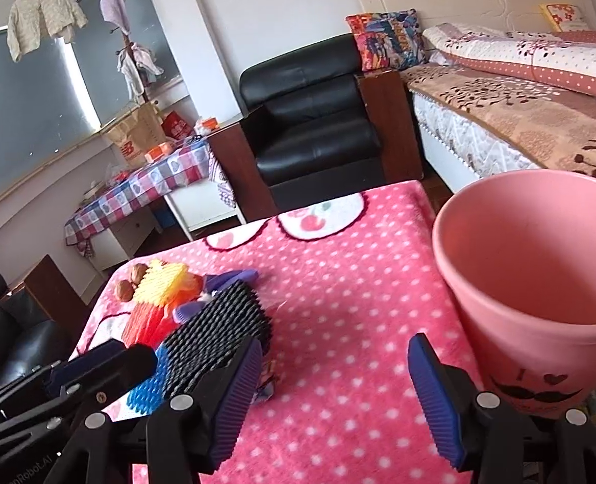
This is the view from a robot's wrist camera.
Prompt: Give me the range from the camera to the pink bin at column 544, row 273.
a. 152 mm b. 299 mm c. 77 mm
Response: b. 299 mm

Prompt: From the camera's point of view, is the point at column 431, row 287 or the point at column 311, row 141 farther away?
a. the point at column 431, row 287 b. the point at column 311, row 141
Response: b. the point at column 311, row 141

Prompt: Give me the depth of the point at column 148, row 238.
a. 2163 mm b. 1140 mm
Response: a. 2163 mm

Prompt: Need depth of the point at column 574, row 235 from the camera.
a. 502 mm b. 353 mm c. 174 mm d. 248 mm
Response: d. 248 mm

Prompt: What is the depth value of the point at column 463, row 28?
a. 604 mm b. 1119 mm
Response: b. 1119 mm

